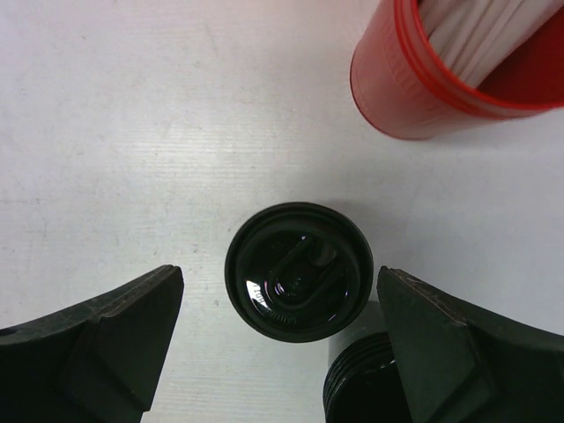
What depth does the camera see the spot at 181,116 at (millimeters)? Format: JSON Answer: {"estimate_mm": 294}
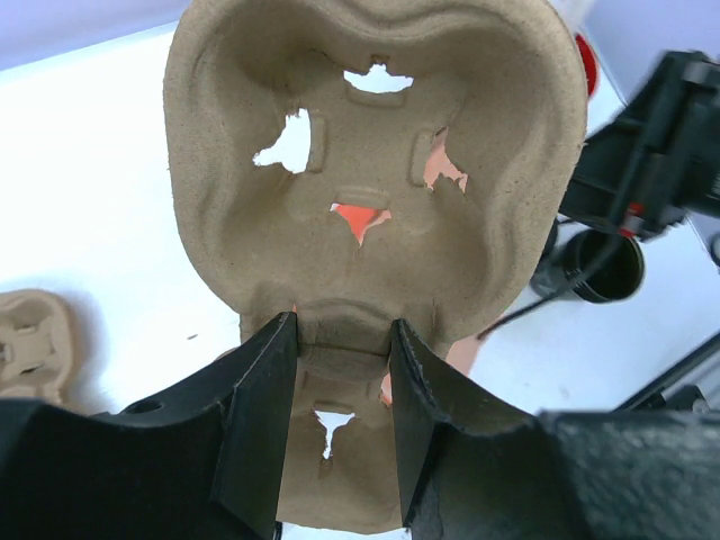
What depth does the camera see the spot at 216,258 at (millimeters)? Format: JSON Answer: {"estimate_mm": 134}
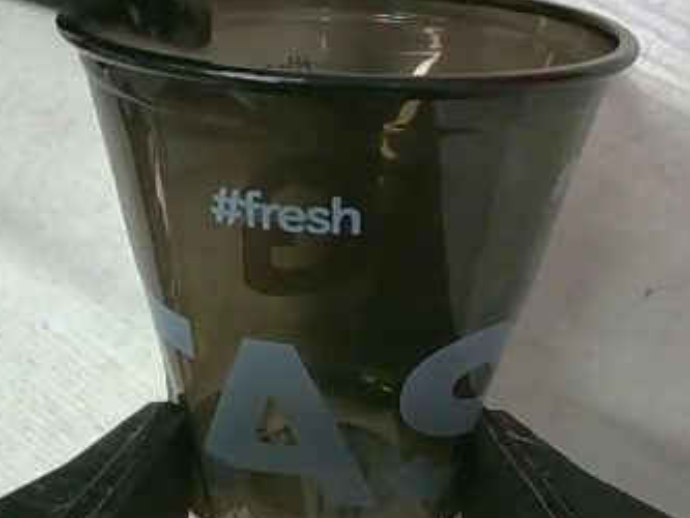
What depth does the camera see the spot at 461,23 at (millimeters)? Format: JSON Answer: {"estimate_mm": 159}
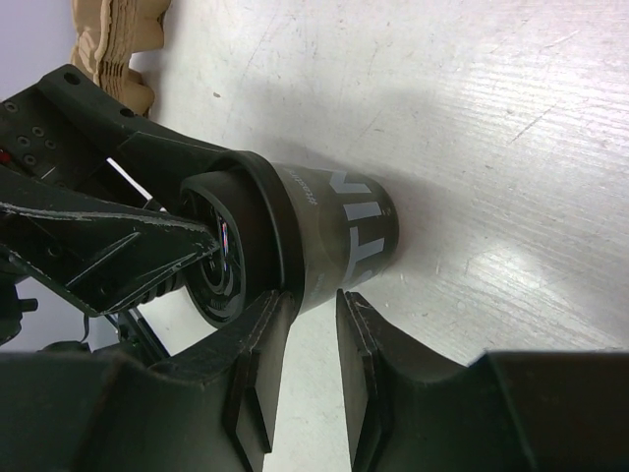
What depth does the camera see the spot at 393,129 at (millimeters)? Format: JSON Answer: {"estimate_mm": 217}
